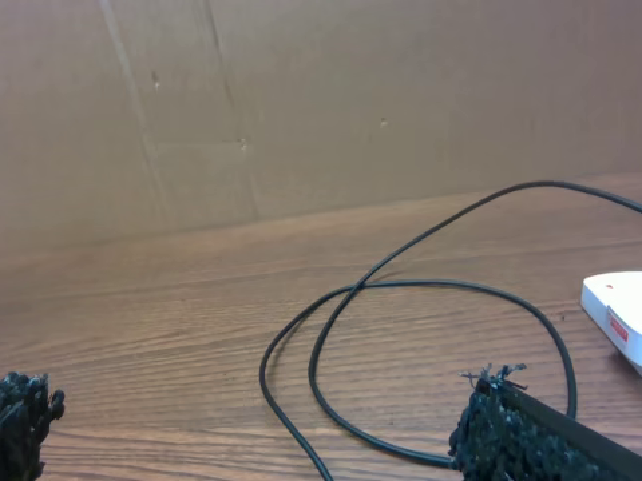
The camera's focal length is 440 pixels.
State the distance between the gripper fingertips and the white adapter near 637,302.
Roughly 322 mm.
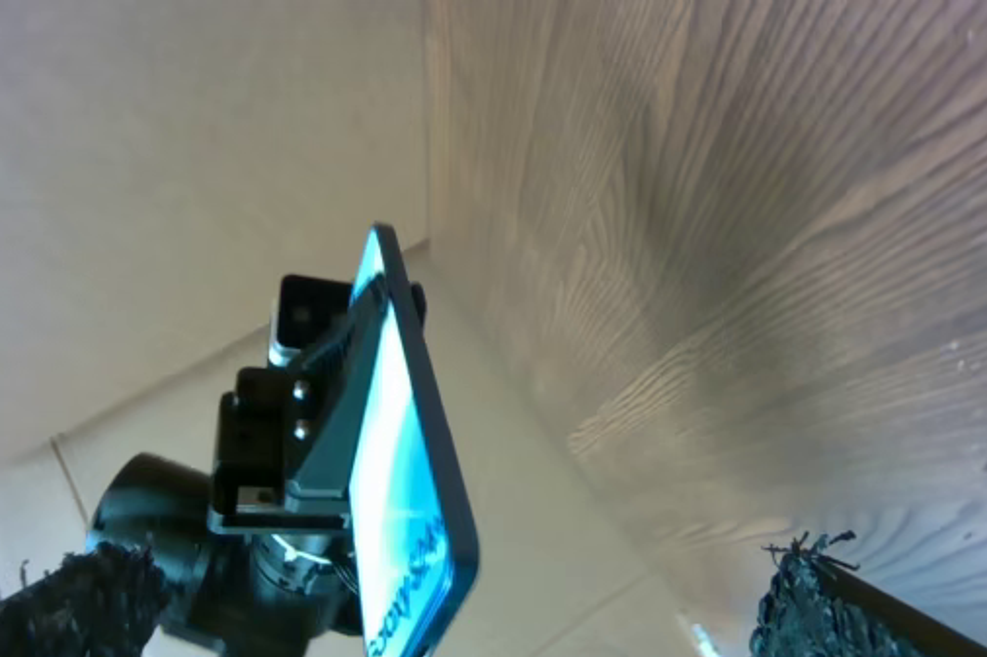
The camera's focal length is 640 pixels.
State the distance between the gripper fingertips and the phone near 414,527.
Roughly 69 mm.
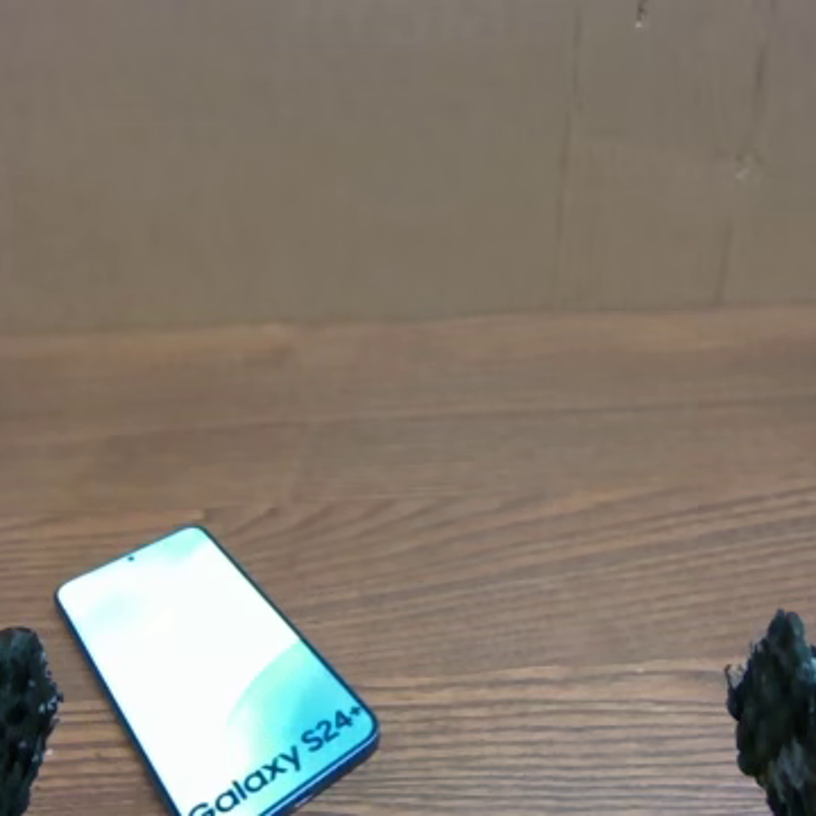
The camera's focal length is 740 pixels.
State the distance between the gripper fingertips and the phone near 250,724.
Roughly 204 mm.
